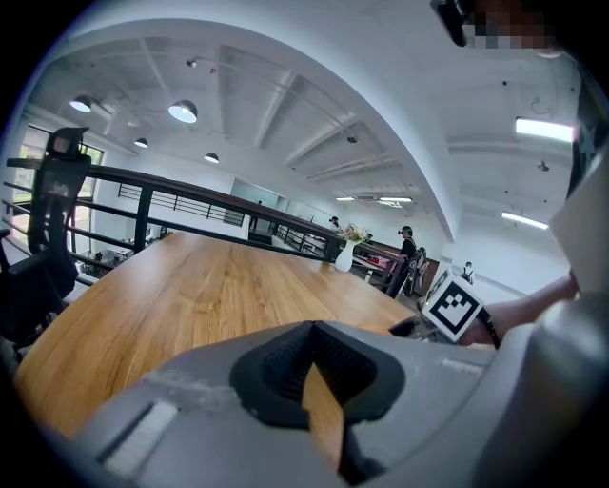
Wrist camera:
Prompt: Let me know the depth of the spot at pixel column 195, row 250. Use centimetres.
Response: about 43.5 centimetres

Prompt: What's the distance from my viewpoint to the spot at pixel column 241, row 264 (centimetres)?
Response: about 47.3 centimetres

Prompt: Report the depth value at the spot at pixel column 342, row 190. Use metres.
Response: about 5.475 metres

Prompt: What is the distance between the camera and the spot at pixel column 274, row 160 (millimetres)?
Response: about 5338 millimetres

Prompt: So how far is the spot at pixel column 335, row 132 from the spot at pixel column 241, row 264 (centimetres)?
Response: about 376.5 centimetres

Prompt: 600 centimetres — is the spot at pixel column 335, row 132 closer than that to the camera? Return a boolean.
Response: true

